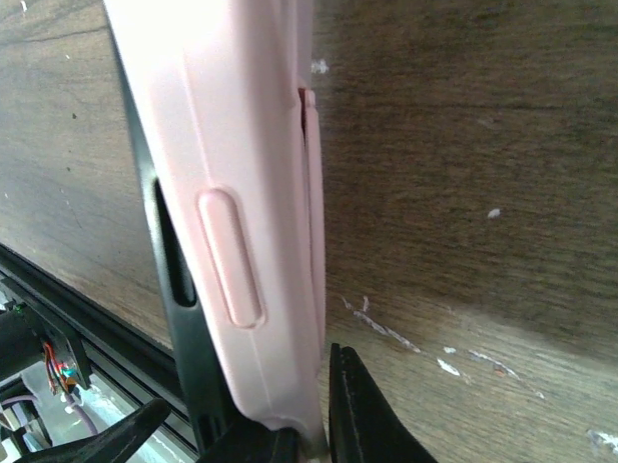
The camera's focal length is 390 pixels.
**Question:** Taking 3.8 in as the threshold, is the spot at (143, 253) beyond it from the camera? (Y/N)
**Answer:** Y

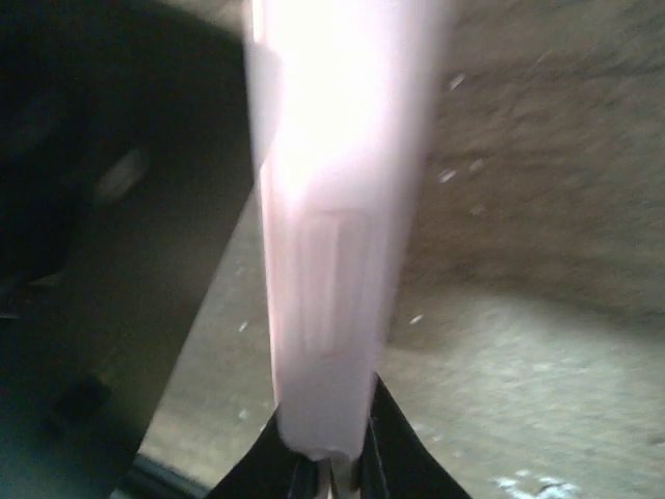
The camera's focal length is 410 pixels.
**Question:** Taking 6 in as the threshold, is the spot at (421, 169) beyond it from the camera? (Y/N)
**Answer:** N

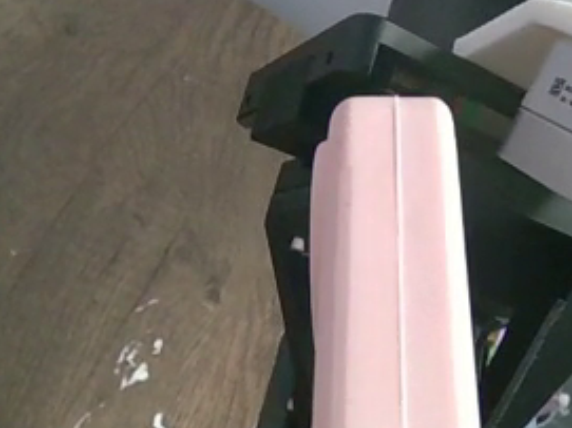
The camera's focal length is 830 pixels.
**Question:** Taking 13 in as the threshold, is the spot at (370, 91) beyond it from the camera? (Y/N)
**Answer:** N

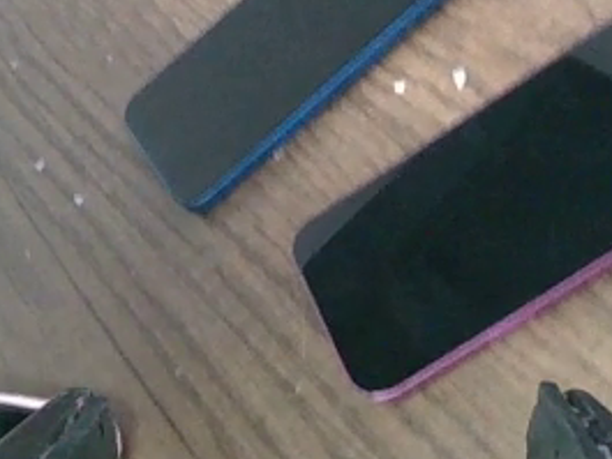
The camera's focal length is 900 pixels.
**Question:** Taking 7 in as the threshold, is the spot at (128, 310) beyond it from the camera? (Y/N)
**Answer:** Y

